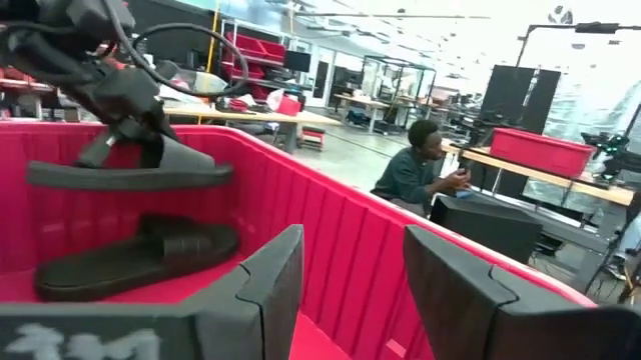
required vertical TCP shift to the black slide at pixel <176, 246>, wrist frame	down by 20 cm
the black slide at pixel <176, 246> sideways correction	left by 22 cm
the black slide at pixel <176, 246> forward offset from the gripper tips along the gripper's pointing direction	31 cm
